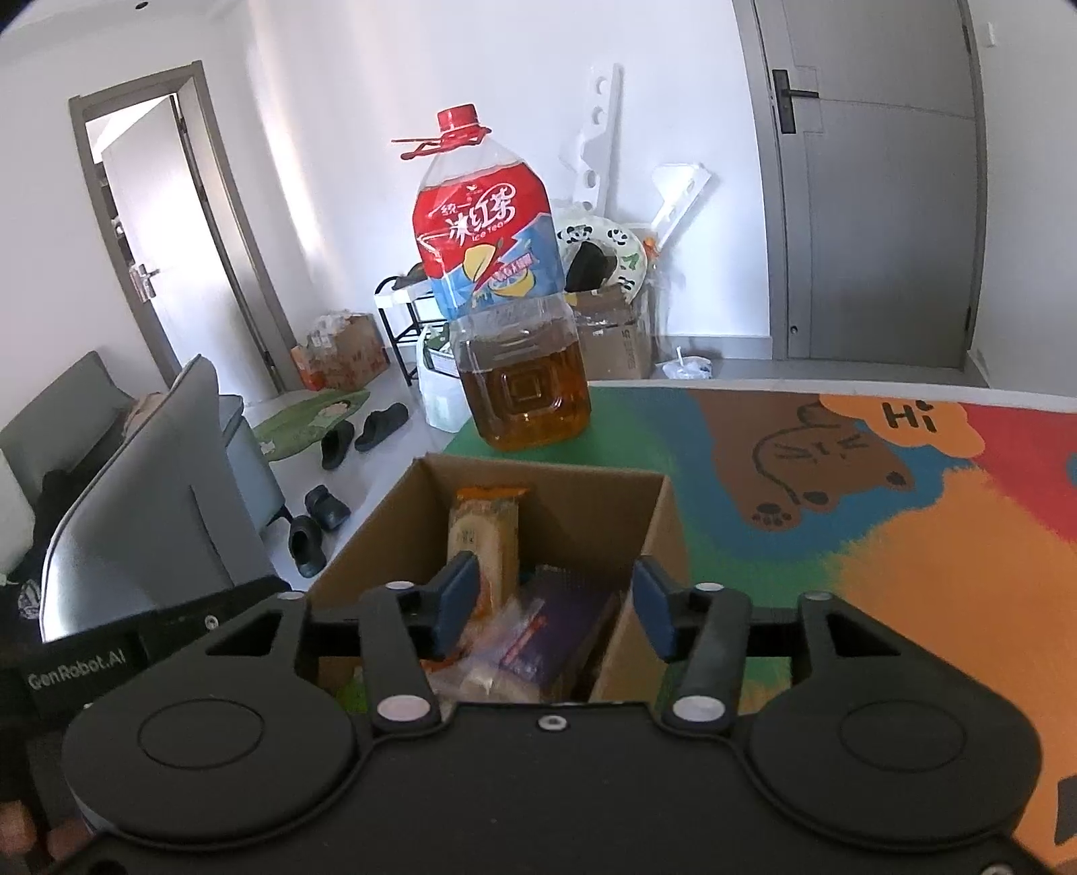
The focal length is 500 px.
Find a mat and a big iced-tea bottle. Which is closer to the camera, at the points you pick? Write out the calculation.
Mat: at (876, 539), depth ≈ 29.0 cm
Big iced-tea bottle: at (512, 324), depth ≈ 39.1 cm
Comparison: 29.0 < 39.1
Closer: mat
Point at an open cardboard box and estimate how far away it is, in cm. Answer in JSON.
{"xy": [573, 512], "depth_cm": 27.6}
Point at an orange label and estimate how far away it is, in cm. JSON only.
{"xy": [485, 532], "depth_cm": 26.7}
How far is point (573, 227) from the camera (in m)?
1.473
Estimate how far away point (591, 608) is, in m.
0.245
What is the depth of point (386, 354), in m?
2.582
